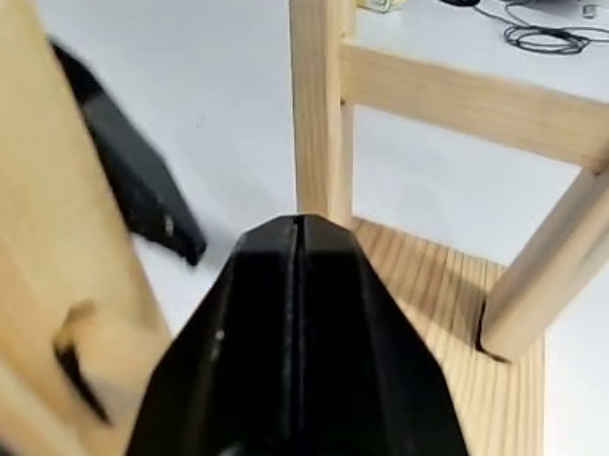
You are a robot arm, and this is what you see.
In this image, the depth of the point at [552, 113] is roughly 16.3 centimetres.
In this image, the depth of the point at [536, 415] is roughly 21.9 centimetres.
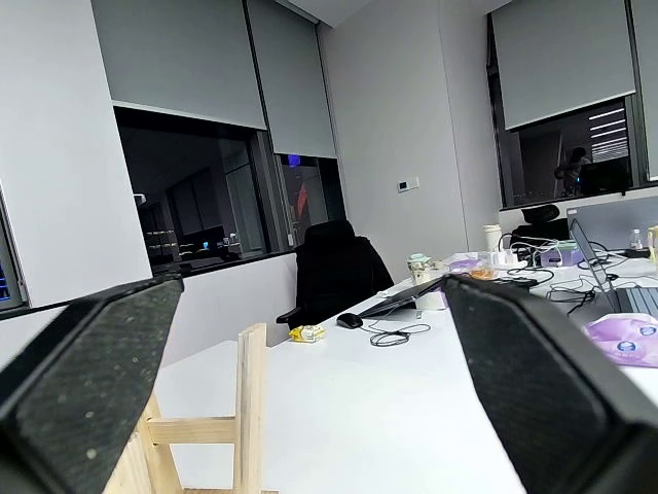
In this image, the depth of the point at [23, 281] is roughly 115.2 centimetres.
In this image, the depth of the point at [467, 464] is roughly 38.3 centimetres.
